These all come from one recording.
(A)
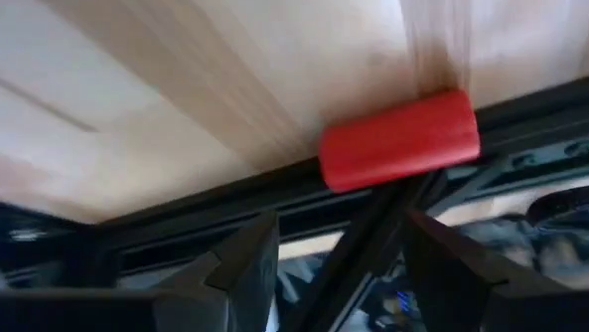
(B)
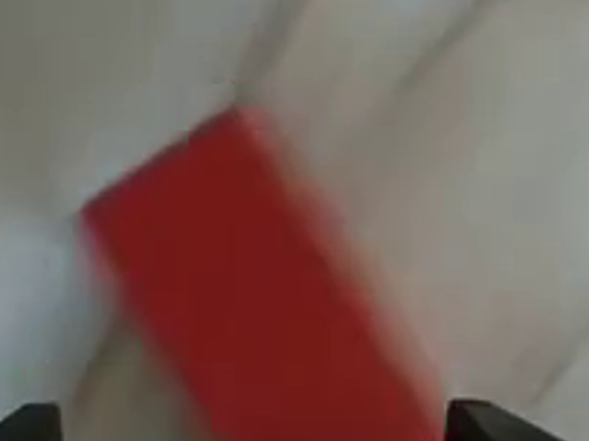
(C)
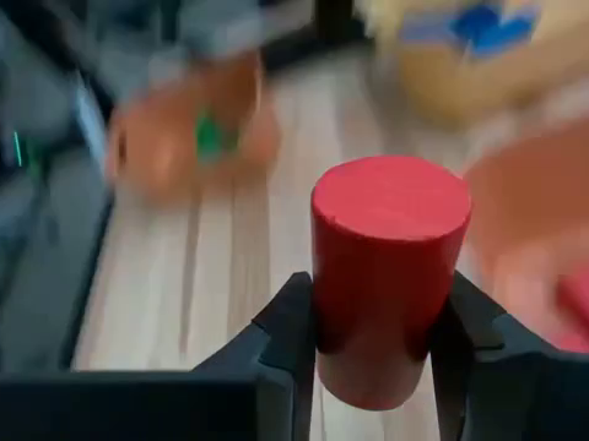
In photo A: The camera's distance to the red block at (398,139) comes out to 128 millimetres.
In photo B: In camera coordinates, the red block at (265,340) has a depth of 132 millimetres.
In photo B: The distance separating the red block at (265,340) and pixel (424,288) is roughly 31 millimetres.
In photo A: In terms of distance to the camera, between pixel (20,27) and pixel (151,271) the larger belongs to pixel (151,271).
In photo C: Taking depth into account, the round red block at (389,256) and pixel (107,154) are 488 millimetres apart.
